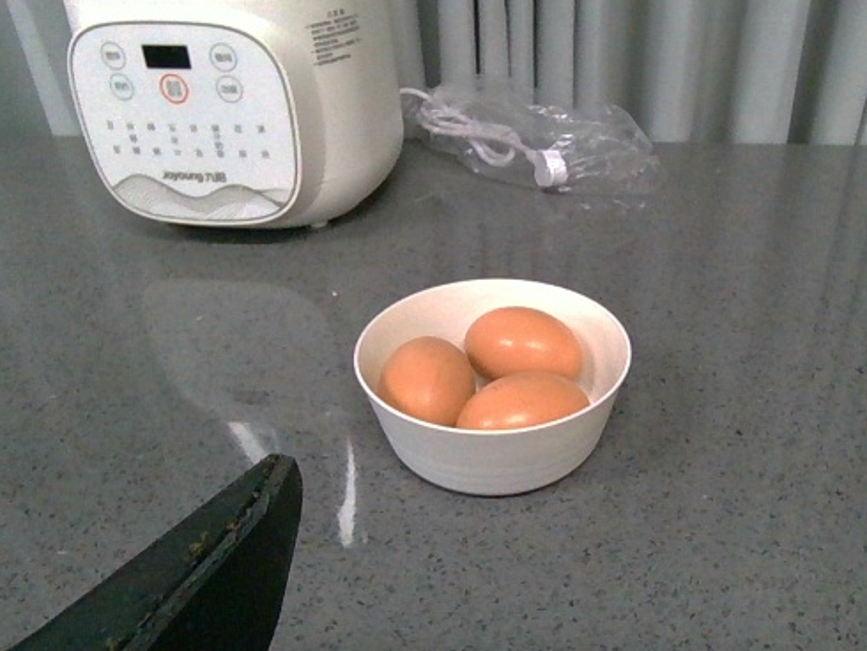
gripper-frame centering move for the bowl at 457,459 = Left 3.1 centimetres / down 11.3 centimetres.
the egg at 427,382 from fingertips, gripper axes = Left 4.5 centimetres / down 10.0 centimetres / forward 16.4 centimetres.
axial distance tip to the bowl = 13.1 centimetres.
